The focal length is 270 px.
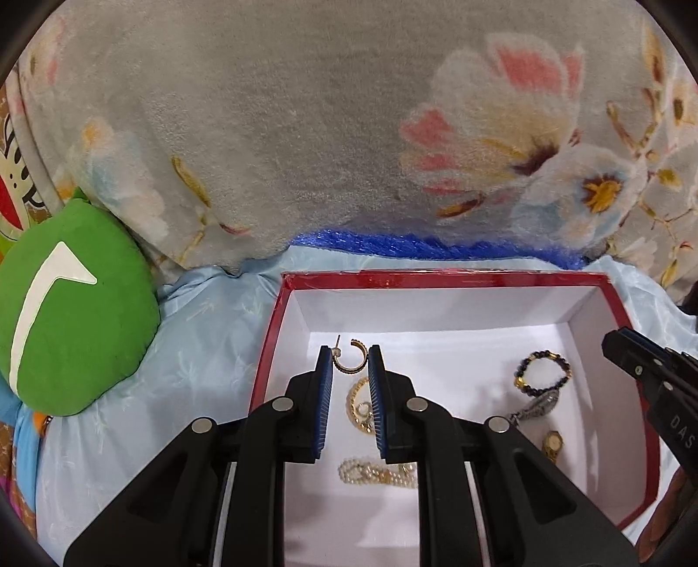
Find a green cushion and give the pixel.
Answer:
(70, 305)

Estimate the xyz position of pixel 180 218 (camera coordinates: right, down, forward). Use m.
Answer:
(-0.210, -0.081, 0.280)

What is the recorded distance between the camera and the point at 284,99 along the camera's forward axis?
179 millimetres

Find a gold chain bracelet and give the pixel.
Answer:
(360, 408)

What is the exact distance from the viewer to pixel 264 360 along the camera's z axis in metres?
0.17

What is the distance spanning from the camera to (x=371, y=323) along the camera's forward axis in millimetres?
259

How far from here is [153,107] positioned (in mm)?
159

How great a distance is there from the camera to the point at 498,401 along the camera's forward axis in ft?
0.69

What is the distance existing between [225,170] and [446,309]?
0.25 metres

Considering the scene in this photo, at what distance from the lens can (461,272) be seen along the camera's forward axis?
0.20 m

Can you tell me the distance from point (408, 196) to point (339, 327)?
0.15 m

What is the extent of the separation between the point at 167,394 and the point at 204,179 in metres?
0.24

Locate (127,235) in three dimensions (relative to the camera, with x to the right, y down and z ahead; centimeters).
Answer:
(-31.9, -6.9, 28.4)

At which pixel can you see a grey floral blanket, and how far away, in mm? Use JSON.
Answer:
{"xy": [327, 131], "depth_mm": 207}

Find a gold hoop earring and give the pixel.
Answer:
(349, 364)

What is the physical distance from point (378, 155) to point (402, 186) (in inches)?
1.69

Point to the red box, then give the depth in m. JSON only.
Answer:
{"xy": [436, 276], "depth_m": 0.206}

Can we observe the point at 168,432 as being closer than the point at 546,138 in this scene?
No

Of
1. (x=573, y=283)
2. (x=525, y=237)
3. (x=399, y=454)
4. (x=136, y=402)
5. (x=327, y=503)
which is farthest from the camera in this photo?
(x=525, y=237)

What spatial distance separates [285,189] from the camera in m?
0.26

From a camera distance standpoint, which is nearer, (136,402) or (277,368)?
(277,368)

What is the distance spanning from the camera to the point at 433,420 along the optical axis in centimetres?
6.7

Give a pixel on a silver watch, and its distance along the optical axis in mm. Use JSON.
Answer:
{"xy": [535, 406], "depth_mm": 193}
